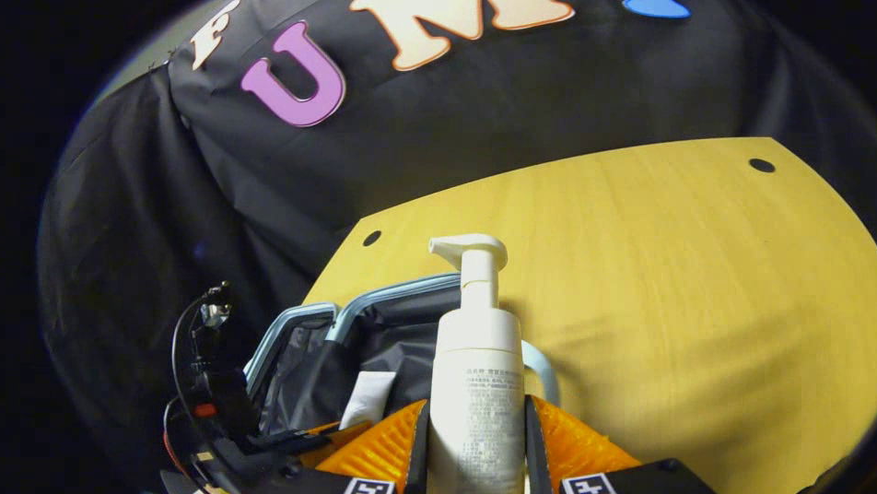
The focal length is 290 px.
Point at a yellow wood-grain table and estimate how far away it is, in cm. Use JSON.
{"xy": [698, 291], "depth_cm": 26.3}
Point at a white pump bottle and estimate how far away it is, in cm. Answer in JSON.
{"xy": [475, 401], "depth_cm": 11.7}
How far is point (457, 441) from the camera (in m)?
0.107
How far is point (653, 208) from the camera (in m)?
0.377
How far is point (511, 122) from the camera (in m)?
0.525
